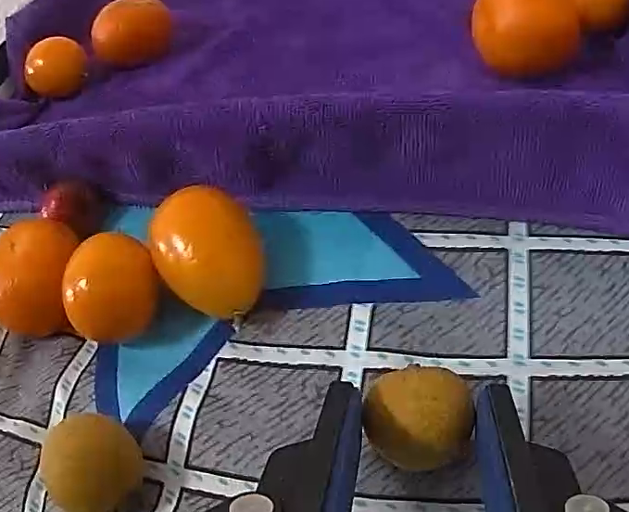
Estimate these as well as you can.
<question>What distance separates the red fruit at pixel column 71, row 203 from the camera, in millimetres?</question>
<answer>192 mm.</answer>
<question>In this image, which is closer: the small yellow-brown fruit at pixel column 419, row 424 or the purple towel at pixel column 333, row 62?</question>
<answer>The small yellow-brown fruit.</answer>
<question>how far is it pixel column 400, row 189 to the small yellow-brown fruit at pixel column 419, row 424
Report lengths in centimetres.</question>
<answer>8.1 cm.</answer>
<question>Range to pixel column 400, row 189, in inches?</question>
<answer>6.6 in.</answer>
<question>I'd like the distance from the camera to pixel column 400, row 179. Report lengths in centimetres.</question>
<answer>16.4 cm.</answer>
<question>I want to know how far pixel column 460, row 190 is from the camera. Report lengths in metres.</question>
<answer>0.161 m.</answer>
